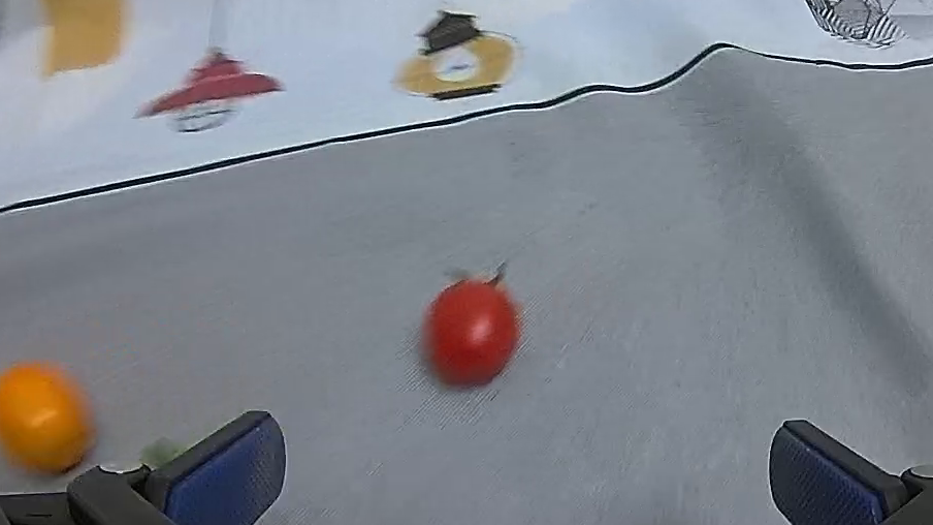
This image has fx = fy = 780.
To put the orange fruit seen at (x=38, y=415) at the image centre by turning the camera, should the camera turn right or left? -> left
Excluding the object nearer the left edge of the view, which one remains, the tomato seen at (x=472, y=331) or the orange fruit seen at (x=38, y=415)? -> the tomato
